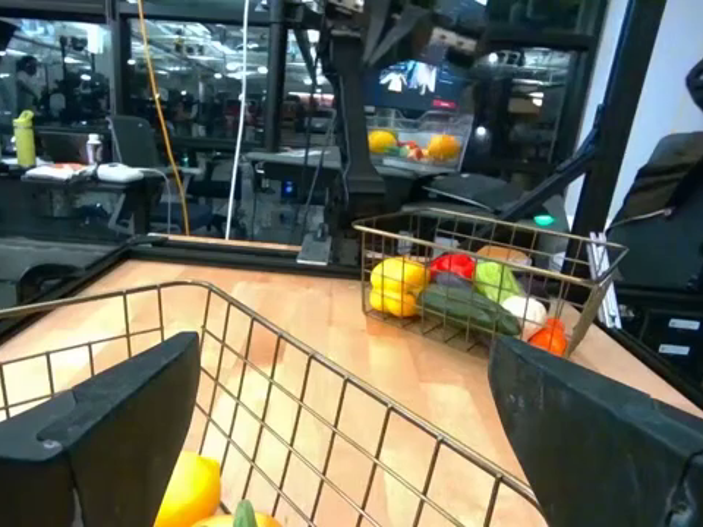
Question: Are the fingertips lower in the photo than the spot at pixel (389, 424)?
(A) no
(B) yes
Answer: (A)

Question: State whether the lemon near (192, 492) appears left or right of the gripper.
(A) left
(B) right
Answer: (A)

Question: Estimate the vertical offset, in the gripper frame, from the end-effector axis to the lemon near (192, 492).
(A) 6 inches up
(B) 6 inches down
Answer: (B)

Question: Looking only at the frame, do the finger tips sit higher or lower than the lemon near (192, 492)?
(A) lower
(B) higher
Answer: (B)

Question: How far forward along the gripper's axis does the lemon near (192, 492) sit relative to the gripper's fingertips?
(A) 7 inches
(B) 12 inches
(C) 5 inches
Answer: (C)

